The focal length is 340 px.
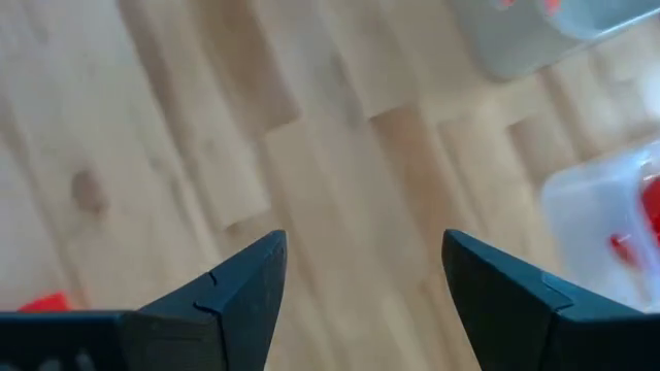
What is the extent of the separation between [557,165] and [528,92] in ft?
0.19

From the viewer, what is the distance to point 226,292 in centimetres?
6.5

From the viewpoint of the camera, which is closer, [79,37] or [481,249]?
[481,249]

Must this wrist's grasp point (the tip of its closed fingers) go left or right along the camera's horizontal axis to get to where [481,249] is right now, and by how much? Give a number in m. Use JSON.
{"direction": "right", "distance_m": 0.028}

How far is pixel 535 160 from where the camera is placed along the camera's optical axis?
24.6 cm

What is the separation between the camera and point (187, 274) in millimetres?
221

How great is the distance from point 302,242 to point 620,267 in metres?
0.24

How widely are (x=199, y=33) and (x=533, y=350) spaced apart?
0.26 m

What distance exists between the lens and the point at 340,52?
239mm

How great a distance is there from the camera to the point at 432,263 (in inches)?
9.25

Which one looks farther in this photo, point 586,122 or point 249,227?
point 586,122

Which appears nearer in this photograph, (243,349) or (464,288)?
(243,349)

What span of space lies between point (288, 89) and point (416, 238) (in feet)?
0.45

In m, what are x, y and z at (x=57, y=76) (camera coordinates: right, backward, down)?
(-0.188, -0.222, -0.074)

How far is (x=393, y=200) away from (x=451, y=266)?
0.14m

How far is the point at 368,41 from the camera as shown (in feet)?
0.79

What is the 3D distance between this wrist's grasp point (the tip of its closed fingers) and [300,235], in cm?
12.5

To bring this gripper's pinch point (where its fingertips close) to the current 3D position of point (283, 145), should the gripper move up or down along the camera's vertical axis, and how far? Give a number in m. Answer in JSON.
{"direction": "up", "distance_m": 0.047}

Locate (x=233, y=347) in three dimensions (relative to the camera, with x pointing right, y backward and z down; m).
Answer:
(-0.020, -0.065, 0.031)

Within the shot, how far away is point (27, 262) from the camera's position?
0.700 ft

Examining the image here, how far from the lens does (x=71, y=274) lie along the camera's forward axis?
215 millimetres

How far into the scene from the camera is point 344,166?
0.768 feet

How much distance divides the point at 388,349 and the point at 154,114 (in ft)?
0.74

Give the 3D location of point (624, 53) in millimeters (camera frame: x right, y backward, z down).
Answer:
(224, -257, -104)

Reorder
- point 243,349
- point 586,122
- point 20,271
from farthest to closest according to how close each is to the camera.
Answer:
1. point 586,122
2. point 20,271
3. point 243,349

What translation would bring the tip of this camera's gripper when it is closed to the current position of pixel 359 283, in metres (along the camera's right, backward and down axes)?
(0.006, -0.121, 0.049)

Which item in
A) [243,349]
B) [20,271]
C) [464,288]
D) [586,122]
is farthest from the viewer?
[586,122]
